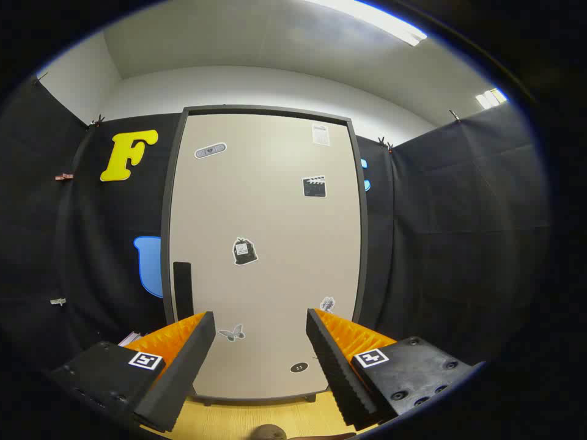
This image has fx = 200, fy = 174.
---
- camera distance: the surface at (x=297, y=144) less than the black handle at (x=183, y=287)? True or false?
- False
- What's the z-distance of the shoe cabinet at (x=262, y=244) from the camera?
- 326 mm
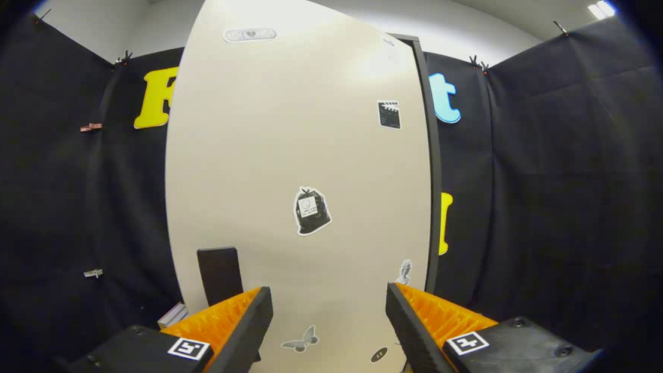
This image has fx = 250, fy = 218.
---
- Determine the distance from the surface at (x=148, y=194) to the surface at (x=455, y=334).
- 934 mm
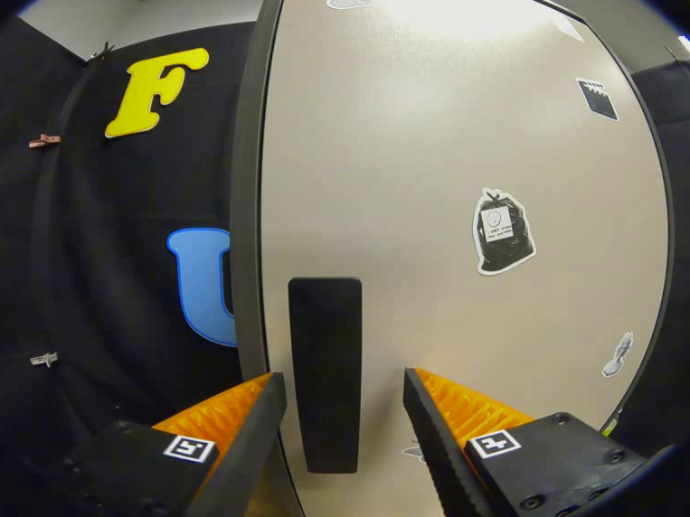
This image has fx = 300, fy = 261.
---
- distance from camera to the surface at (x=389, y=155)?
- 148 mm
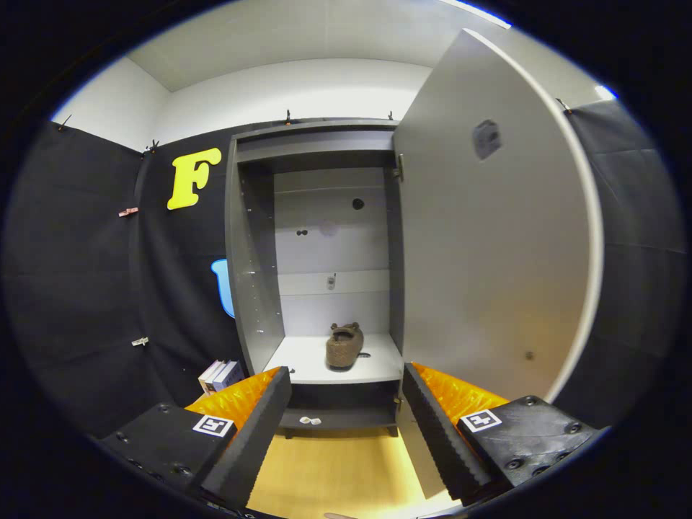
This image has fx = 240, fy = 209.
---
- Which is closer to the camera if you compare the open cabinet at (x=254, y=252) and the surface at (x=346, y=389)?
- The open cabinet at (x=254, y=252)
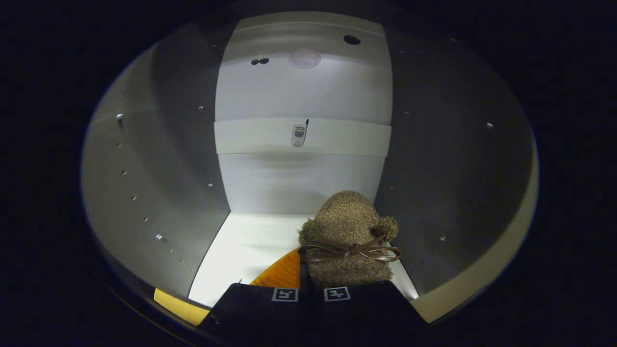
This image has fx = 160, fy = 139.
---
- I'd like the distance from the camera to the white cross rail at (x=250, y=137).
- 270 mm
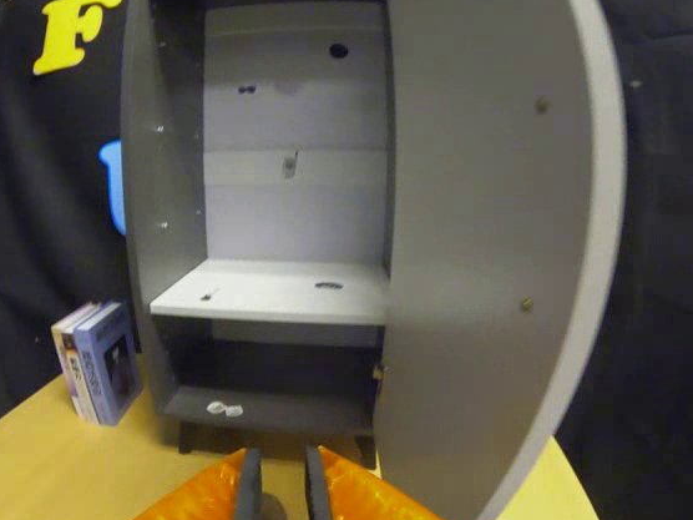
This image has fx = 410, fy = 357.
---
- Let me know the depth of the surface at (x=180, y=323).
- 625 mm
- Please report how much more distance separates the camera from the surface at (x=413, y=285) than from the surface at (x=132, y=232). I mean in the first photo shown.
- 244 mm
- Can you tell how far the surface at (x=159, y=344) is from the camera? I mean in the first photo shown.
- 71 mm
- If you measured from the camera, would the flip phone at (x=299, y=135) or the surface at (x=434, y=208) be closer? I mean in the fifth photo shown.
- The surface at (x=434, y=208)
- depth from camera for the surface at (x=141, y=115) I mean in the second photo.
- 688 mm
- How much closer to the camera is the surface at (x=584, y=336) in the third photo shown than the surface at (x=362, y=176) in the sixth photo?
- 568 mm
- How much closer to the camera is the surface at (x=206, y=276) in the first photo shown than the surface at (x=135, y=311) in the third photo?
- 254 mm
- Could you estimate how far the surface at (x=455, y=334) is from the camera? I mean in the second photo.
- 78 mm
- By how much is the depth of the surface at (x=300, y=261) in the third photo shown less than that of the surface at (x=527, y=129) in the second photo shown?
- 605 mm
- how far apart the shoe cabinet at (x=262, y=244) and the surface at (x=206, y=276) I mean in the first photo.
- 114 mm
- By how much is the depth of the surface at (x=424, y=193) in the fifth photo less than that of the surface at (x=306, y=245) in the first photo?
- 156 mm
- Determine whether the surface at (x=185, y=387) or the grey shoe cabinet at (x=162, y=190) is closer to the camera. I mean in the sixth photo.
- The grey shoe cabinet at (x=162, y=190)
